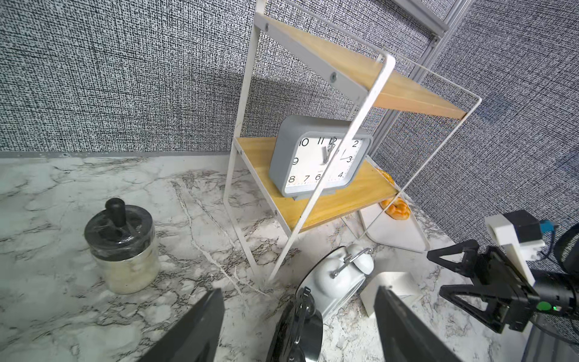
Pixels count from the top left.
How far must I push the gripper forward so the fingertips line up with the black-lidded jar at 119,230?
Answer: Around 4.7 in
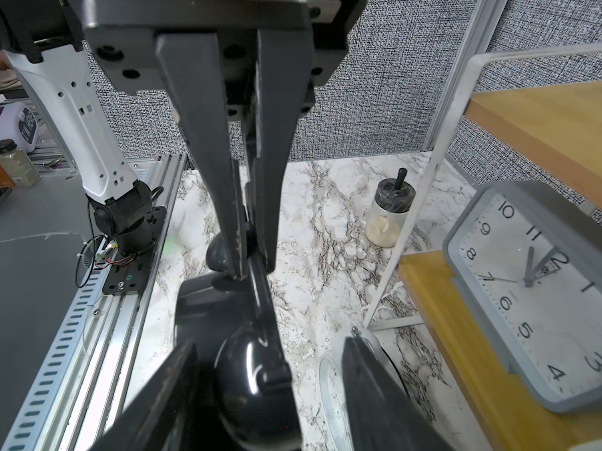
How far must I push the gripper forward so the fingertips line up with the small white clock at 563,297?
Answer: Around 3.3 in
